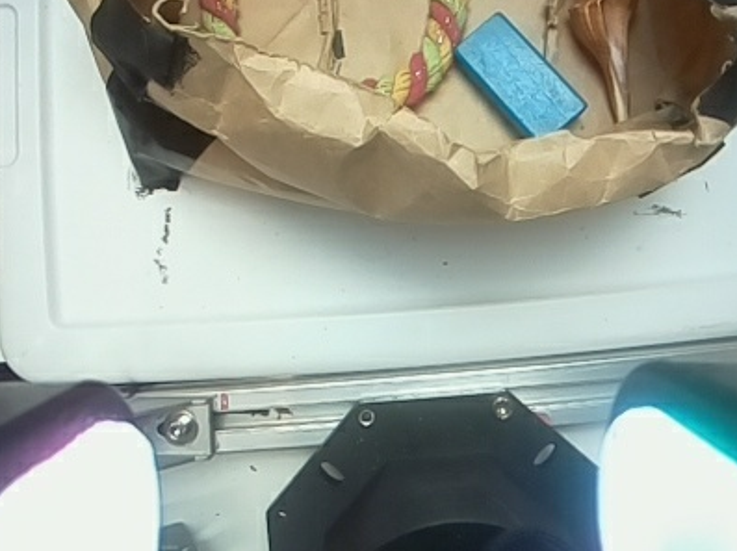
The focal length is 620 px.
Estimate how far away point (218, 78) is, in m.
0.196
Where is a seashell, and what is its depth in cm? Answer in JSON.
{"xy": [604, 19], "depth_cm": 27.5}
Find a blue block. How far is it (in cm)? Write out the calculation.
Location: (520, 75)
Opposite edges: (494, 104), (544, 58)
Apparent size = √((544 − 494)² + (104 − 58)²) = 68 px
Physical size ≈ 3.1 cm
Depth = focal length × physical size ÷ apparent size = 620 × 3.1 ÷ 68 = 28.3 cm
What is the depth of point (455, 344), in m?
0.293
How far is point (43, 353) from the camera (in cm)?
29.6
